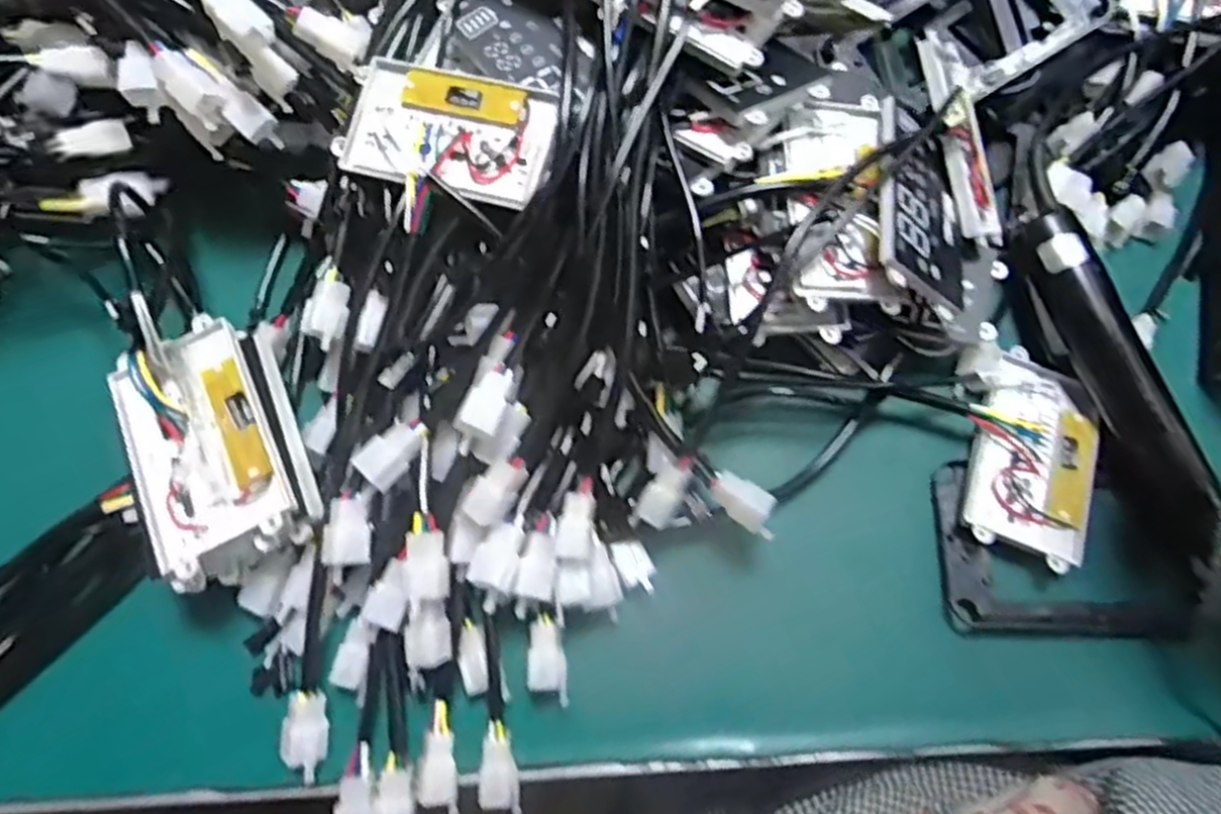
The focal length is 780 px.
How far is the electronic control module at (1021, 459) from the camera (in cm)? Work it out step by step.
Opposite edges: (981, 344), (1066, 573)
True size ≈ 13.2 cm
Apparent size = sqrt((1066 - 981)^2 + (573 - 344)^2) = 244 px
Depth = focal length * true size / apparent size = 780 * 13.2 / 244 = 42.2 cm
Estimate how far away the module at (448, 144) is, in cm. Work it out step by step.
Opposite edges: (351, 114), (550, 158)
True size ≈ 10.2 cm
Apparent size = sqrt((550 - 351)^2 + (158 - 114)^2) = 204 px
Depth = focal length * true size / apparent size = 780 * 10.2 / 204 = 39.0 cm
